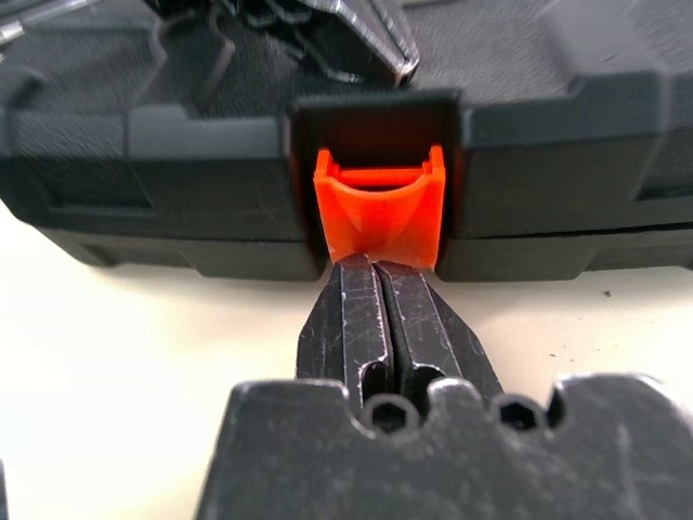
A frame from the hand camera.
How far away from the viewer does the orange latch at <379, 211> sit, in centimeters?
It's roughly 8.6 centimeters from the lens.
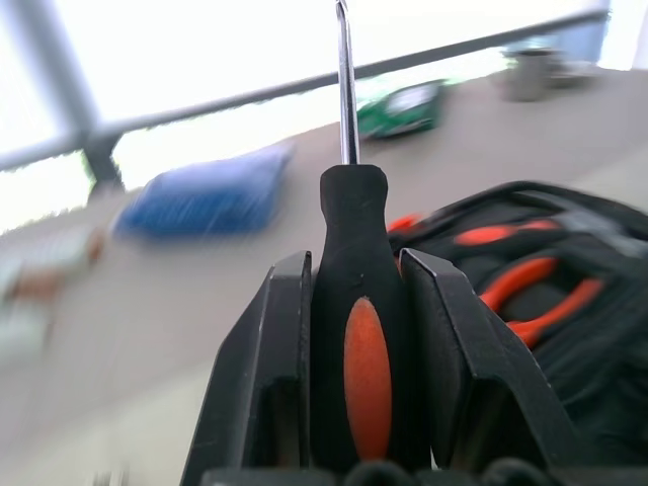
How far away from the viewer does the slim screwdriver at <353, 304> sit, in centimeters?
It's roughly 7.9 centimeters from the lens.
